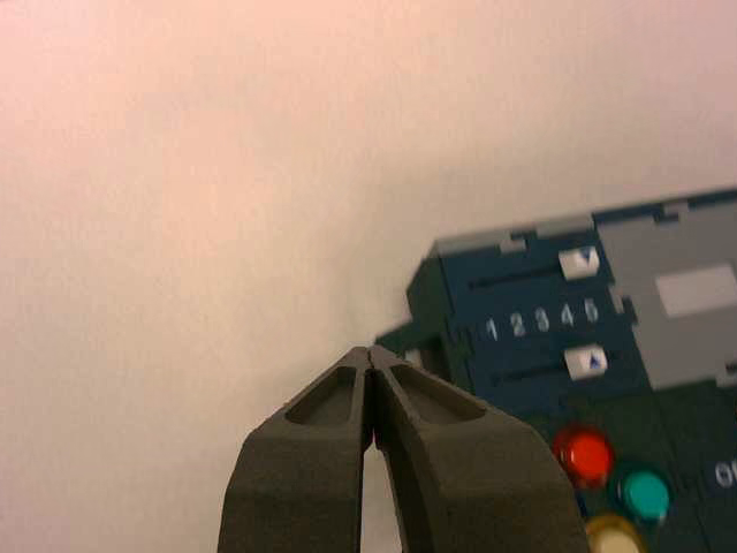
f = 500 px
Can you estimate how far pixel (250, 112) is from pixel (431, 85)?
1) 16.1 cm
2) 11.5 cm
1)
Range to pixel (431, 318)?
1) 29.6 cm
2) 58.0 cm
1)
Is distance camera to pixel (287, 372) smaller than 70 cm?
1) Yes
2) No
1)
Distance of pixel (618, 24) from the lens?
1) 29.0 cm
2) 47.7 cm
2)
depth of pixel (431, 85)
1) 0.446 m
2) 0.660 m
1)
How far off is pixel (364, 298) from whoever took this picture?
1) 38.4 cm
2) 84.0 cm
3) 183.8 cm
1)
